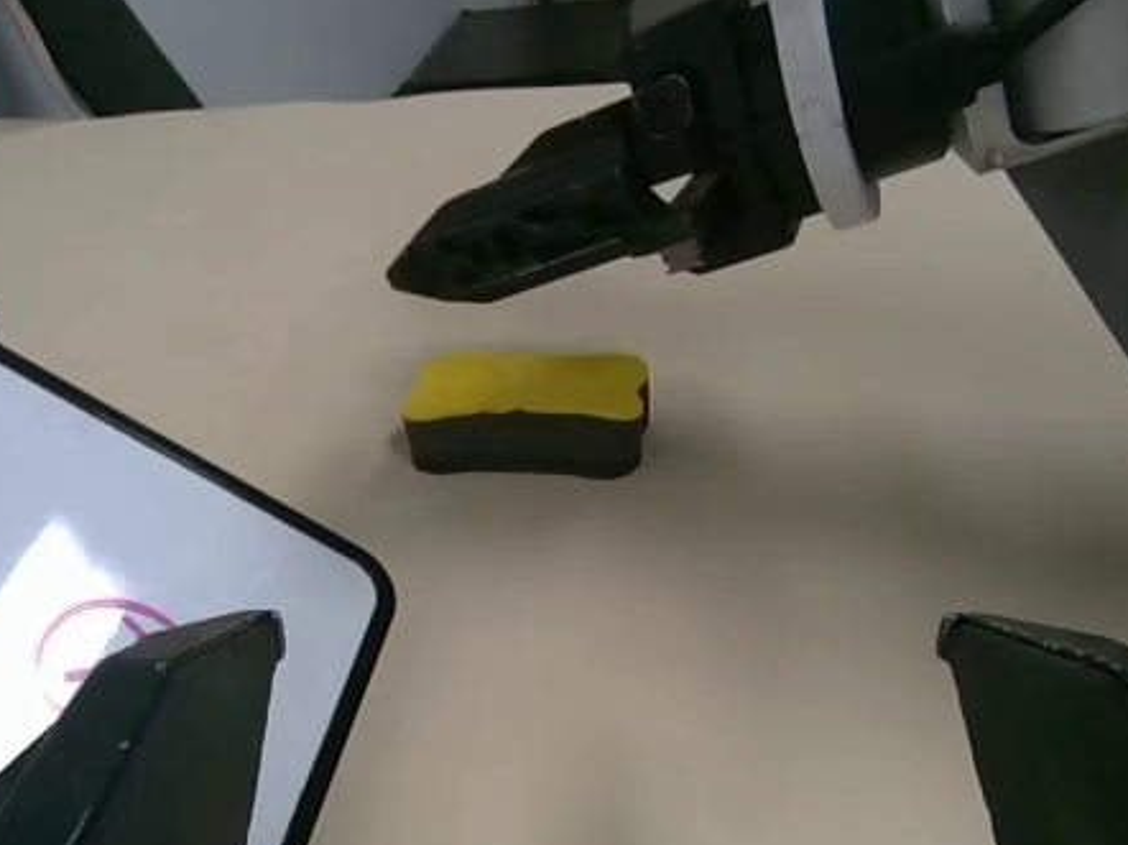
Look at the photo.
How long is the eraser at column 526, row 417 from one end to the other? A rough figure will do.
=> ~0.07 m
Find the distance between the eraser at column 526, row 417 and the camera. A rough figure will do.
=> ~0.29 m
